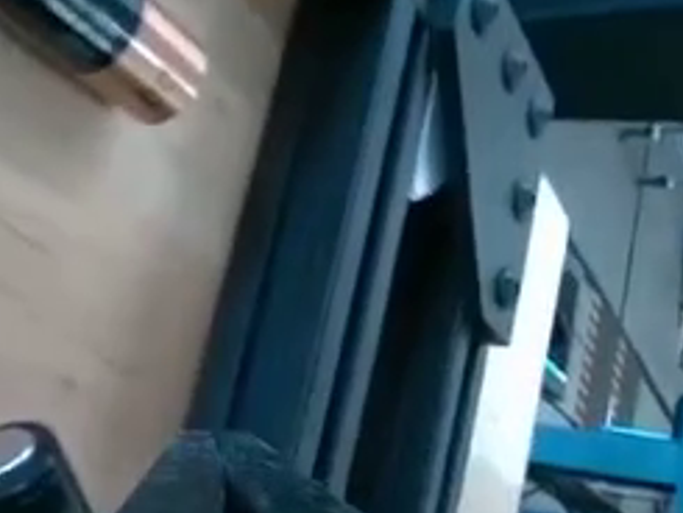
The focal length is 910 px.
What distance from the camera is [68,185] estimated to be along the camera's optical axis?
116 millimetres

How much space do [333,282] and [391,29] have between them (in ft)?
0.148

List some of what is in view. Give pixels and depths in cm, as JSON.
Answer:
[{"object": "black frame rail", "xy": [333, 232], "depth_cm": 14.9}]

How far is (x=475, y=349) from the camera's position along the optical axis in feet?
0.663

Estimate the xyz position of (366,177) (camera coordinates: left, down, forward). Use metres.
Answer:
(-0.003, -0.013, 0.154)

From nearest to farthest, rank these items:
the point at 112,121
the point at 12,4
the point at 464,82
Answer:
the point at 12,4 → the point at 112,121 → the point at 464,82

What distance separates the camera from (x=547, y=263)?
299mm

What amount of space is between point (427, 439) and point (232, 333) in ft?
0.187

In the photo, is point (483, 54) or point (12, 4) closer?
point (12, 4)

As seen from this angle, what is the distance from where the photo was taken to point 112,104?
0.122 m

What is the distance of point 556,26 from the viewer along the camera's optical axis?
2.575 metres

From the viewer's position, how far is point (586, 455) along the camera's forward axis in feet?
3.757

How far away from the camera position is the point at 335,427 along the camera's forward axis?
14.8cm

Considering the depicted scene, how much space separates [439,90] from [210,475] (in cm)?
10.6

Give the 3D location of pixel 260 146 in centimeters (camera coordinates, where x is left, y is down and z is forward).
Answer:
(1.4, -1.9, 15.6)

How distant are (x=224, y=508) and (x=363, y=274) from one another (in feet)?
0.255

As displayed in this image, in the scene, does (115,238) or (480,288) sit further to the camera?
(480,288)

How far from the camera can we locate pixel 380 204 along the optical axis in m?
0.162
